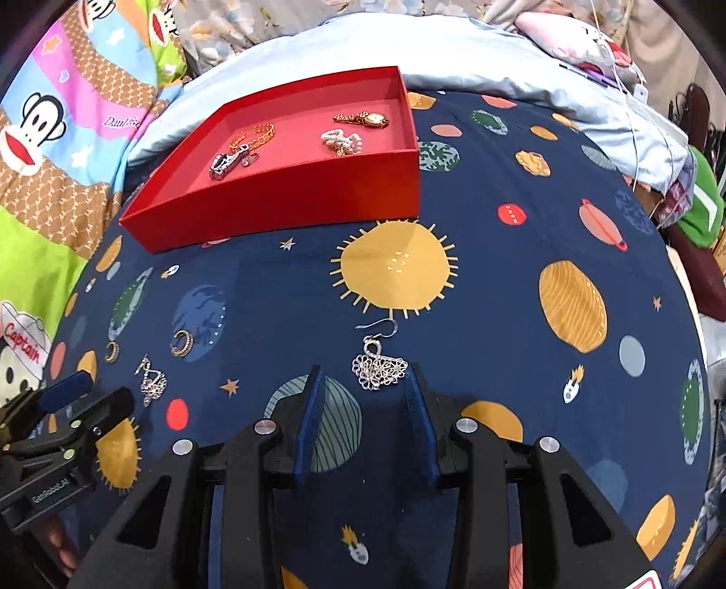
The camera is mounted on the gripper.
how far away is point (150, 233) from the camera in this shot
In millimeters, please. -> 178 millimetres.
I want to know how far point (469, 361) is from the camera. In millimeters, please. -> 124 millimetres.
between the gold watch at (365, 119) and the red tray at (291, 213) which is further from camera -> The gold watch.
Looking at this photo, would you say point (281, 217) is nearer to the camera than point (175, 415)? Return a boolean. -> False
